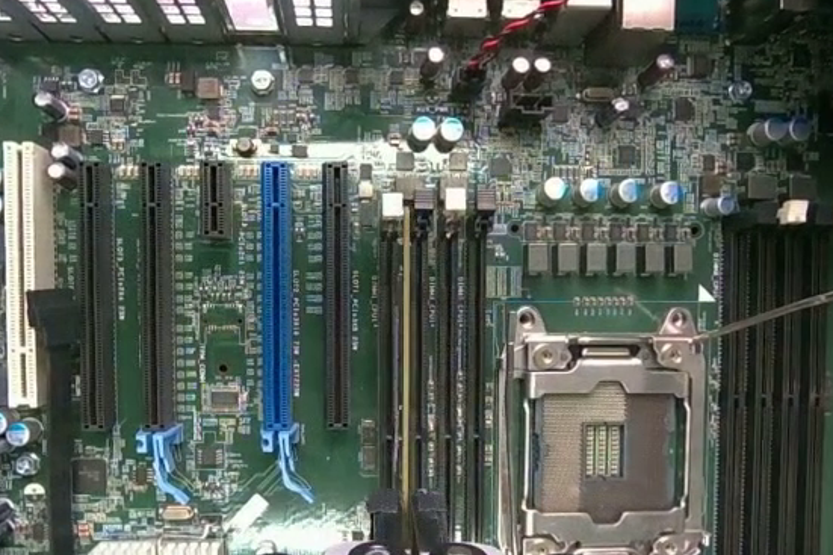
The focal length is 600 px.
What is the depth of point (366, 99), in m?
0.21
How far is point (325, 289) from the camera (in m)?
0.21
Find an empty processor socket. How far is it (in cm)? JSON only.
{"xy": [597, 439], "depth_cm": 21.4}
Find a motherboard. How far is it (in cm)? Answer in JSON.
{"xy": [195, 334], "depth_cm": 20.8}
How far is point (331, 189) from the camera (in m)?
0.20
